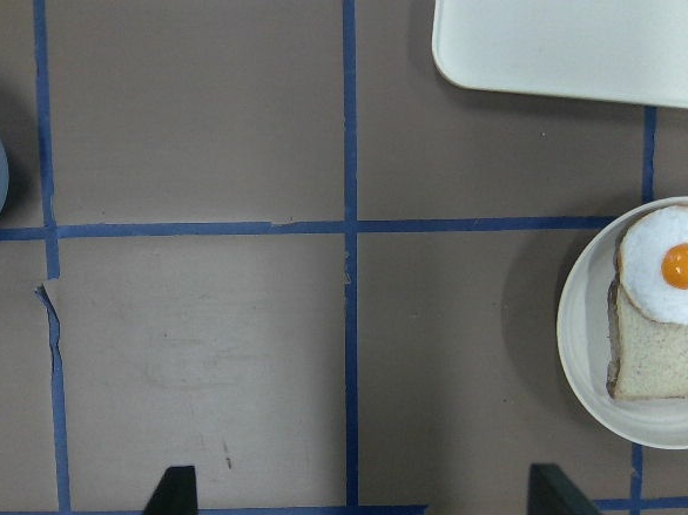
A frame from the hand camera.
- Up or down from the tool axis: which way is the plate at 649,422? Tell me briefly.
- It's down.
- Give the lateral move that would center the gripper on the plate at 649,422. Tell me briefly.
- About 26.3 cm to the right, I think.
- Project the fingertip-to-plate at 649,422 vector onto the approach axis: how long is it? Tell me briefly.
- Looks like 27.7 cm.
